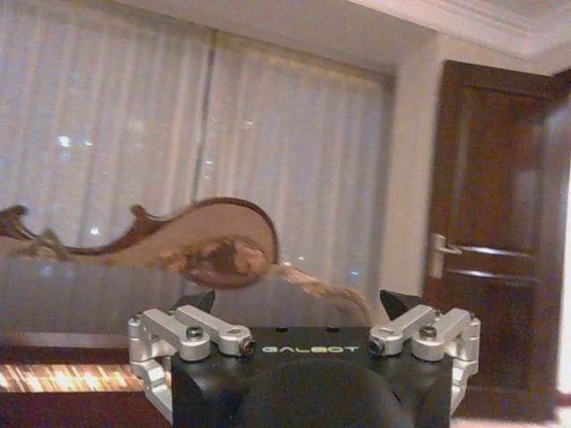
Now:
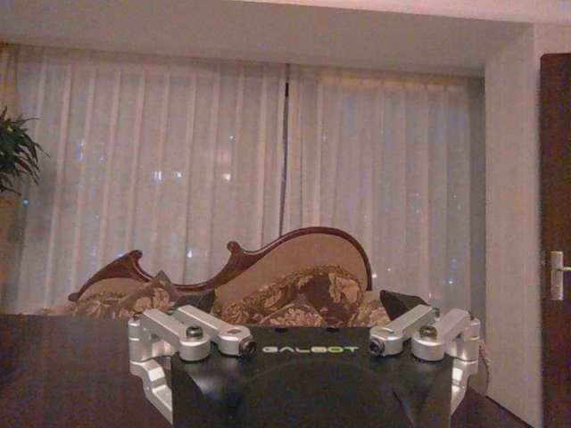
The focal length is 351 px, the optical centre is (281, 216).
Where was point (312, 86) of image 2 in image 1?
[238, 58]
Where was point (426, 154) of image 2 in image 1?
[341, 142]
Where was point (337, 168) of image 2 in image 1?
[256, 144]
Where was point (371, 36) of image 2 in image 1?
[300, 14]
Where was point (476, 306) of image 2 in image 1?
[373, 285]
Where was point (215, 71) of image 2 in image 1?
[134, 22]
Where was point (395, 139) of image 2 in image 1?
[314, 123]
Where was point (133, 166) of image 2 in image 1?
[24, 112]
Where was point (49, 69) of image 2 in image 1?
out of view
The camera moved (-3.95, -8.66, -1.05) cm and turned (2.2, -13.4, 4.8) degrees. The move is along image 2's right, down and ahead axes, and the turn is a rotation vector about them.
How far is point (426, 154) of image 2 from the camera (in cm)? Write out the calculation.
In image 1: (341, 142)
Lens distortion: small
With the camera's turn undone = (341, 142) rotated by (-2.2, 13.4, -4.8) degrees = (423, 143)
Disparity in y = 143 − 154 = -11 px
Pixels from centre = 143 − 216 = -73 px
Depth = (focal length × move down − pixels from centre × move ahead) / disparity = (351 × (-8.66) − (-73) × (-1.05)) / (-11) = (-3039.66 − 76.65) / (-11) = -3116.31 / (-11) = 283.3 cm
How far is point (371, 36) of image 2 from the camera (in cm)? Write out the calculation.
In image 1: (300, 14)
Lens distortion: small
With the camera's turn undone = (300, 14) rotated by (-2.2, 13.4, -4.8) degrees = (366, 21)
Disparity in y = 21 − 36 = -15 px
Pixels from centre = 21 − 216 = -195 px
Depth = (focal length × move down − pixels from centre × move ahead) / disparity = (351 × (-8.66) − (-195) × (-1.05)) / (-15) = (-3039.66 − 204.75) / (-15) = -3244.41 / (-15) = 216.3 cm
